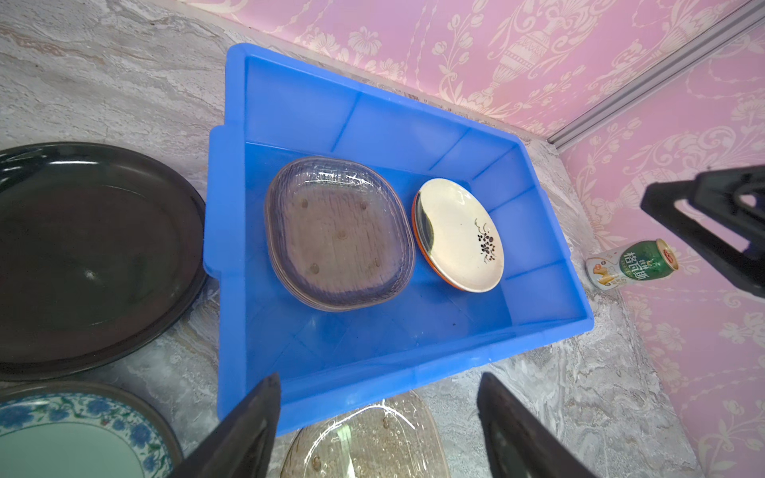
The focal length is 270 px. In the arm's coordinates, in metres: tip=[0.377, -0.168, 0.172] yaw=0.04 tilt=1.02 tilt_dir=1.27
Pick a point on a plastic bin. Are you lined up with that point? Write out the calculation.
Plastic bin: at (346, 359)
Going straight down, the gripper lands at: (320, 386)
Offset right in the picture ~ 0.054 m
Offset up in the picture ~ 0.019 m
Picture right, in the arm's axes = (cos(yaw), sin(yaw)) = (cos(0.04), sin(0.04)) = (0.999, 0.040)
Picture up, in the arm's axes = (-sin(yaw), cos(yaw)) = (-0.040, 0.999)
Move = offset right * picture right + offset up * picture up = 0.054 * (0.999, 0.040) + 0.019 * (-0.040, 0.999) = (0.053, 0.021) m
Goal = tip + move = (0.377, -0.168) + (0.053, 0.021) = (0.430, -0.147) m
Distance to move = sqrt(0.053**2 + 0.021**2) = 0.057 m
Lined up (within 0.02 m)? 0.057 >= 0.02, so no
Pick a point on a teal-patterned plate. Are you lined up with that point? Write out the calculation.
Teal-patterned plate: at (75, 429)
Going straight down, the gripper lands at: (320, 386)
Offset right in the picture ~ -0.117 m
Offset up in the picture ~ -0.020 m
Picture right, in the arm's axes = (cos(yaw), sin(yaw)) = (cos(0.04), sin(0.04)) = (0.999, 0.040)
Picture up, in the arm's axes = (-sin(yaw), cos(yaw)) = (-0.040, 0.999)
Move = offset right * picture right + offset up * picture up = -0.117 * (0.999, 0.040) + (-0.020) * (-0.040, 0.999) = (-0.116, -0.025) m
Goal = tip + move = (0.377, -0.168) + (-0.116, -0.025) = (0.261, -0.193) m
Distance to move = sqrt((-0.116)**2 + (-0.025)**2) = 0.119 m
Lined up (within 0.02 m)? 0.119 >= 0.02, so no
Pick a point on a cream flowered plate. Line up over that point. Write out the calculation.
Cream flowered plate: at (455, 231)
Going straight down, the gripper lands at: (320, 386)
Offset right in the picture ~ 0.199 m
Offset up in the picture ~ 0.171 m
Picture right, in the arm's axes = (cos(yaw), sin(yaw)) = (cos(0.04), sin(0.04)) = (0.999, 0.040)
Picture up, in the arm's axes = (-sin(yaw), cos(yaw)) = (-0.040, 0.999)
Move = offset right * picture right + offset up * picture up = 0.199 * (0.999, 0.040) + 0.171 * (-0.040, 0.999) = (0.192, 0.179) m
Goal = tip + move = (0.377, -0.168) + (0.192, 0.179) = (0.569, 0.011) m
Distance to move = sqrt(0.192**2 + 0.179**2) = 0.262 m
Already lined up (within 0.02 m)? 0.262 >= 0.02, so no
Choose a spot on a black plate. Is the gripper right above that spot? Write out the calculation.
Black plate: at (102, 216)
Going straight down, the gripper lands at: (320, 386)
Offset right in the picture ~ -0.146 m
Offset up in the picture ~ 0.105 m
Picture right, in the arm's axes = (cos(yaw), sin(yaw)) = (cos(0.04), sin(0.04)) = (0.999, 0.040)
Picture up, in the arm's axes = (-sin(yaw), cos(yaw)) = (-0.040, 0.999)
Move = offset right * picture right + offset up * picture up = -0.146 * (0.999, 0.040) + 0.105 * (-0.040, 0.999) = (-0.150, 0.099) m
Goal = tip + move = (0.377, -0.168) + (-0.150, 0.099) = (0.227, -0.069) m
Distance to move = sqrt((-0.150)**2 + 0.099**2) = 0.180 m
Lined up (within 0.02 m)? 0.180 >= 0.02, so no
